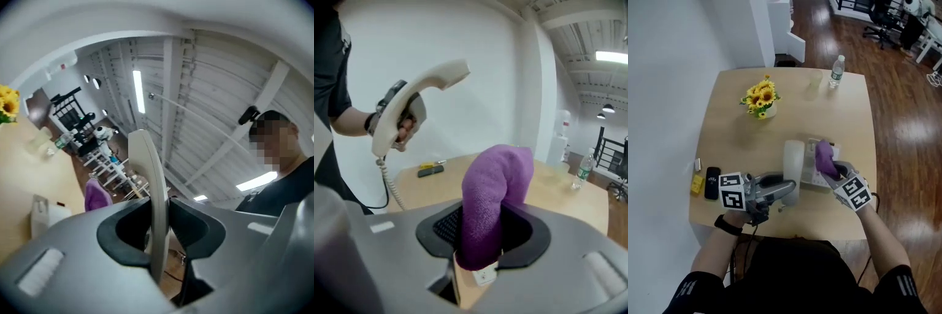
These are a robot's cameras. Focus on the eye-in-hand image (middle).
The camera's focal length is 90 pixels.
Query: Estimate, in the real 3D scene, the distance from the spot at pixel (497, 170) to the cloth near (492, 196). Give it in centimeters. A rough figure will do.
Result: 3 cm.
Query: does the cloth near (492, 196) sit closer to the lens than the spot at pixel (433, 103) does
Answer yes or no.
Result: Yes.
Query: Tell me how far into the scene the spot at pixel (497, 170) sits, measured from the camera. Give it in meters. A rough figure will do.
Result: 0.10 m.
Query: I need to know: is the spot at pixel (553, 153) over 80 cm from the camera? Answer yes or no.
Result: Yes.
